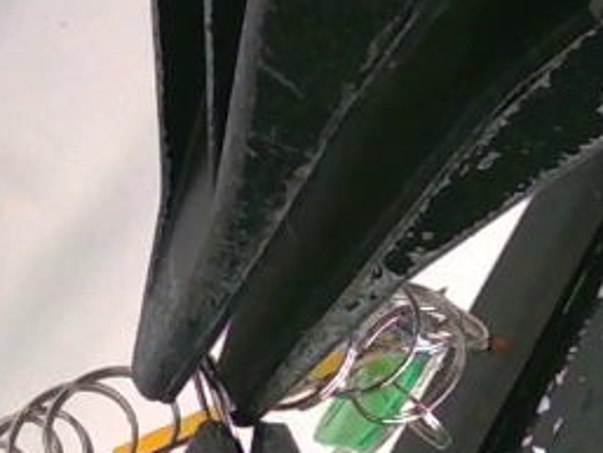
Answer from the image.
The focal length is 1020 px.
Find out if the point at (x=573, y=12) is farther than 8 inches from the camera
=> no
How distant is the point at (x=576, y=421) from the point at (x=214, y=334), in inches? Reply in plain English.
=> I'd say 10.7 inches.
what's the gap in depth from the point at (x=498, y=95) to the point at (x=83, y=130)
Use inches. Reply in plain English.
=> It's 10.2 inches deeper.
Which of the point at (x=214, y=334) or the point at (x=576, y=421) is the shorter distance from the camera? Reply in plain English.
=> The point at (x=214, y=334), I think.
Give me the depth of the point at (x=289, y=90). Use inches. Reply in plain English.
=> Around 4.2 inches.
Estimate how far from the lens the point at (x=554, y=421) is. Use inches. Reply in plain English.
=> I'd estimate 14.7 inches.
